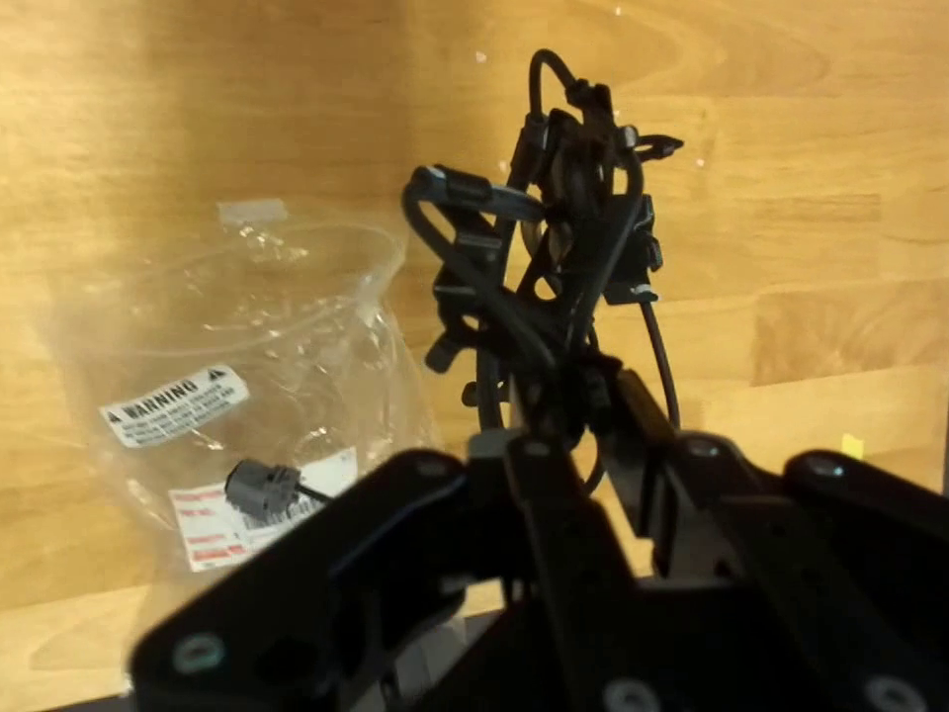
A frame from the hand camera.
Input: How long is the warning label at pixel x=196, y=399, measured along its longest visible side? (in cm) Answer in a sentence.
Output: I'd guess 6.8 centimetres.
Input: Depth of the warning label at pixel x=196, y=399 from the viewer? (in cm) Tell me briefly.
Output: 35.0 centimetres or so.
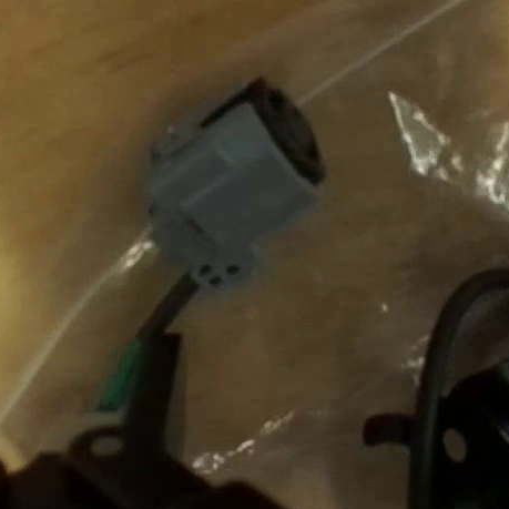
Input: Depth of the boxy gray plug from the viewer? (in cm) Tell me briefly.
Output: 13.0 centimetres or so.
